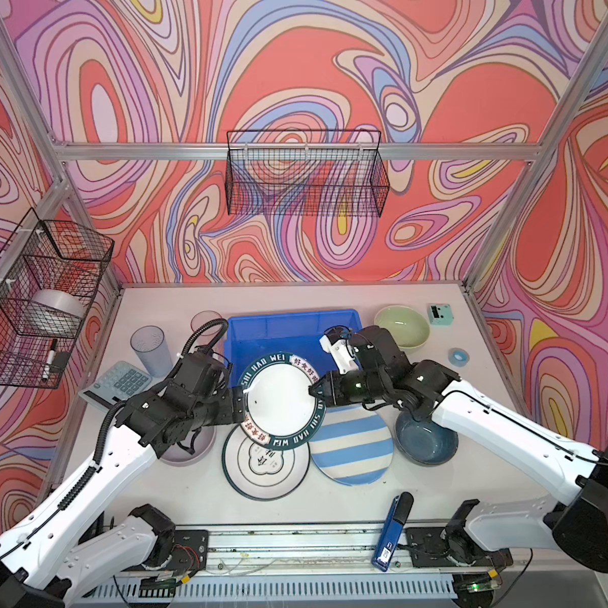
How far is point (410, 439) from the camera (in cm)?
89.2
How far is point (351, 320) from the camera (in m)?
1.05
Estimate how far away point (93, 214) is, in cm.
106.5
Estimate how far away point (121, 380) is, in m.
0.98
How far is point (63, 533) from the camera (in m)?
0.41
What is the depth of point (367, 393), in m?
0.65
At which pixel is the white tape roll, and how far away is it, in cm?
(62, 313), 71.6 cm
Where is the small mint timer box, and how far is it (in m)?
(441, 314), 1.135 m
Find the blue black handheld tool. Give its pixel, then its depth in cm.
(383, 557), 71.0 cm
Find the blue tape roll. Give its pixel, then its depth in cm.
(455, 362), 104.3 cm
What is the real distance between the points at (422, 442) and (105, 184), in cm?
105.1
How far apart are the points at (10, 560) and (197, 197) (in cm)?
89.3
